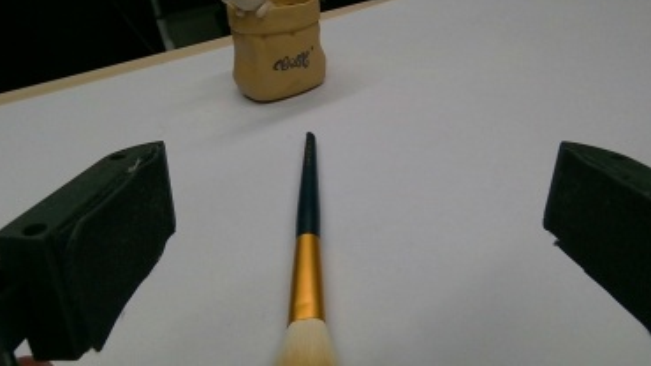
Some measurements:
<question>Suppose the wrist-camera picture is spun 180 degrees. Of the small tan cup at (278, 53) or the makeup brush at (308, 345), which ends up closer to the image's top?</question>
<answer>The makeup brush.</answer>
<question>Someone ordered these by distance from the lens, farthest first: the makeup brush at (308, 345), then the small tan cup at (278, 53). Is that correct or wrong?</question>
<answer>Wrong.</answer>
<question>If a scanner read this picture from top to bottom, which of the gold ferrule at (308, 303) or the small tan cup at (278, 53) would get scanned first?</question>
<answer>The small tan cup.</answer>
